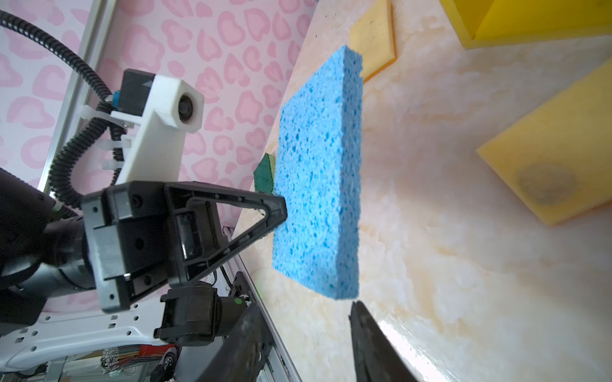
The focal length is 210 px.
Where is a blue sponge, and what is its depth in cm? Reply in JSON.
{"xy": [317, 180], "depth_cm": 12.1}
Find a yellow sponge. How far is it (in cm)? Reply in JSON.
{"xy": [551, 155], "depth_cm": 14.6}
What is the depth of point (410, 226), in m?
0.230
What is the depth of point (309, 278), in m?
0.118
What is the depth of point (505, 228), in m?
0.171
